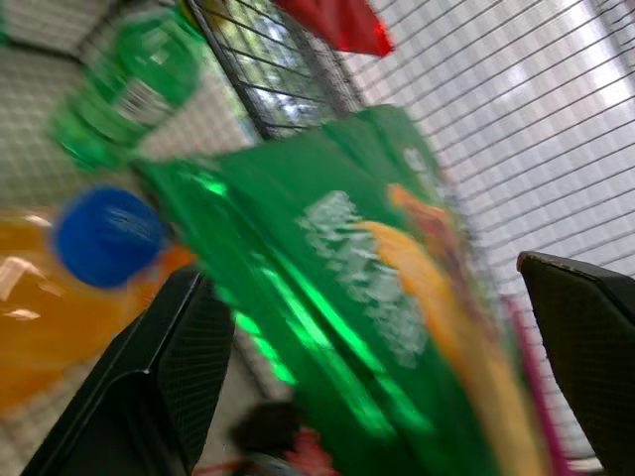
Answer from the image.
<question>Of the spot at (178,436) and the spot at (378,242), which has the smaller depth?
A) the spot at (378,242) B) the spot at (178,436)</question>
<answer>B</answer>
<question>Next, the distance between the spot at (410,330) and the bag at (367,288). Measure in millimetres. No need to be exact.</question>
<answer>14 mm.</answer>
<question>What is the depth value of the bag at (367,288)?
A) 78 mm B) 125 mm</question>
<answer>A</answer>
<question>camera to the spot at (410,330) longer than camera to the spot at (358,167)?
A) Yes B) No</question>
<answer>B</answer>
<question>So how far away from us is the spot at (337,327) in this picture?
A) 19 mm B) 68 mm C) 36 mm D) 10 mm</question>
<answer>B</answer>
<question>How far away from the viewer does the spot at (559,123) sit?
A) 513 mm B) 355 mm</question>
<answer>A</answer>
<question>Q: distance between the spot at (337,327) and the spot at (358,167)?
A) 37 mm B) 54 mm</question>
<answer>B</answer>
